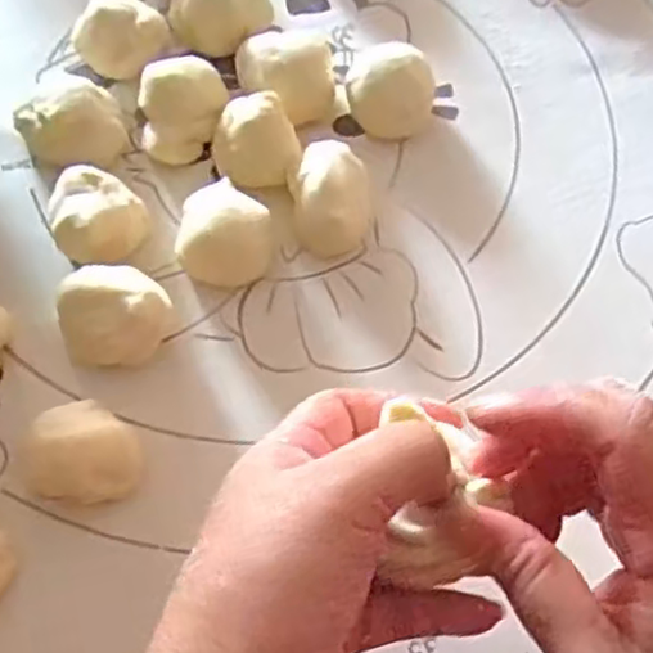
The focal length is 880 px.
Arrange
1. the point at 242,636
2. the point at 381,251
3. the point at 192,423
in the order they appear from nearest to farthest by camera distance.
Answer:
the point at 242,636 < the point at 192,423 < the point at 381,251

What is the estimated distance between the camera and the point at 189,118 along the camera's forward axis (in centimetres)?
44.1

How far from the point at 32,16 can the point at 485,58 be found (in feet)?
0.81

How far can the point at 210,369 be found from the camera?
39.4 centimetres

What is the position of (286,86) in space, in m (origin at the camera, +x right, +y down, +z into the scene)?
(-0.020, -0.117, 0.446)

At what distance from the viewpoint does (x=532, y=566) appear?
0.24 metres

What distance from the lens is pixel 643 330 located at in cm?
41.2

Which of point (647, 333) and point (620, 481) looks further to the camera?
point (647, 333)

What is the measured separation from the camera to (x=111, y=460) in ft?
1.16

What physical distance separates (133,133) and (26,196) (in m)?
0.06

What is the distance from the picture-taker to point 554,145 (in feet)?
1.50

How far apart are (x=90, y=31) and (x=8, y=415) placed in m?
0.20

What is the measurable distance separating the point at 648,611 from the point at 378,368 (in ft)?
0.65

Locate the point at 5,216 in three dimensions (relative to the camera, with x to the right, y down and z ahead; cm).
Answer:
(-15.5, -5.2, 43.4)

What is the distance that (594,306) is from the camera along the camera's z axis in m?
0.41

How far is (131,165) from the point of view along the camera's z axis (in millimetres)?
446

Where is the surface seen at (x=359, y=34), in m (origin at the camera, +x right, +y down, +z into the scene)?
(0.018, -0.157, 0.492)

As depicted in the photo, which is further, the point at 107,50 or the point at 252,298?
the point at 107,50

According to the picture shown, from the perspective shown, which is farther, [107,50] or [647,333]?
[107,50]

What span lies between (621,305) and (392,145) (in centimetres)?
13.9

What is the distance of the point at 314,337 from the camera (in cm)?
40.3

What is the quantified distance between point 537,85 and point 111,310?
25.8 cm

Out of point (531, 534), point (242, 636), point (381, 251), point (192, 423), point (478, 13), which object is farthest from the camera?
point (478, 13)
